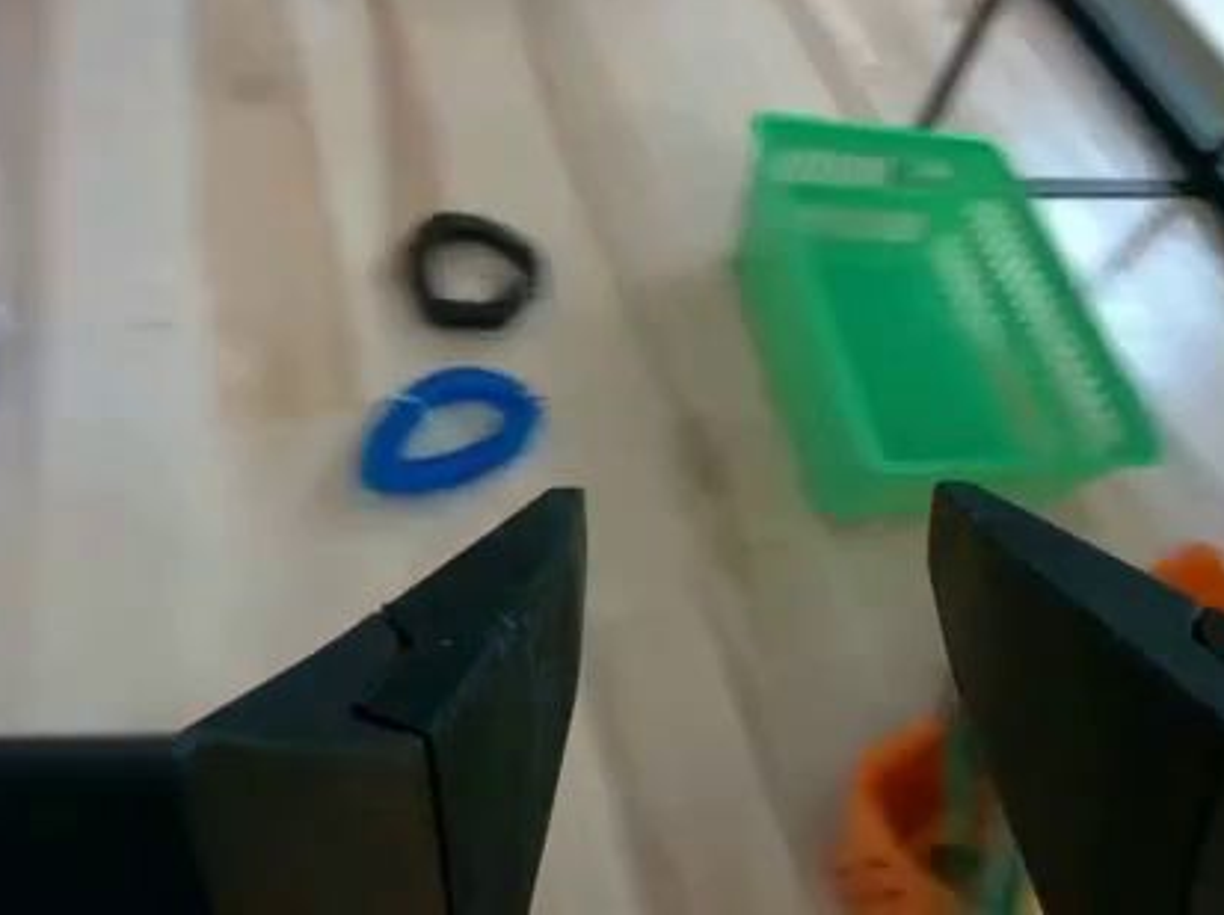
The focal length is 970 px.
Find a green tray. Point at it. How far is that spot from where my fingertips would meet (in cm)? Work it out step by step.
Where the fingertips would meet: at (781, 543), depth ≈ 10.9 cm
Green tray: at (946, 377), depth ≈ 37.9 cm
Forward = object depth - fingertip depth = 37.9 - 10.9 = 27.0 cm
Right of the fingertips ≈ 9.1 cm
Down from the fingertips ≈ -1.9 cm
Distance = sqrt(forward^2 + right^2 + down^2) = sqrt(27.0^2 + 9.1^2 + (-1.9)^2) = 28.6 cm
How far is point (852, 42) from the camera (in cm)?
51.0
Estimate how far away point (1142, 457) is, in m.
0.309
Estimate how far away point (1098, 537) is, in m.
0.358
